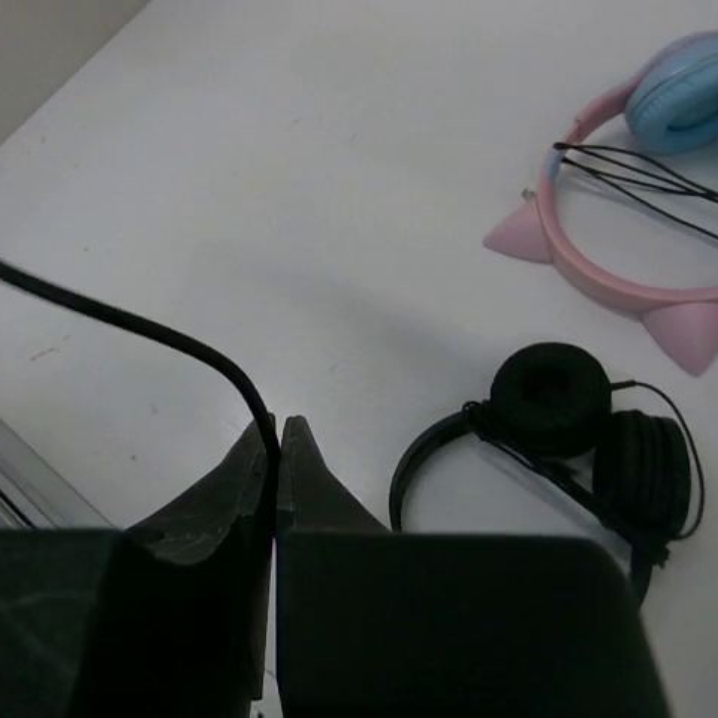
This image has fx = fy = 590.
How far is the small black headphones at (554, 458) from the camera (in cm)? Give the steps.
Real span ≈ 15.8 cm
Opposite edges: (436, 424), (703, 502)
Span in pixels = √((703 − 436)² + (502 − 424)²) = 278 px
Depth = focal length × real span ÷ span in pixels = 590 × 15.8 ÷ 278 = 33.5 cm
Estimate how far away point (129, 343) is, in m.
0.486
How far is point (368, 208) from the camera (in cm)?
49.0
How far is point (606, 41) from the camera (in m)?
0.511
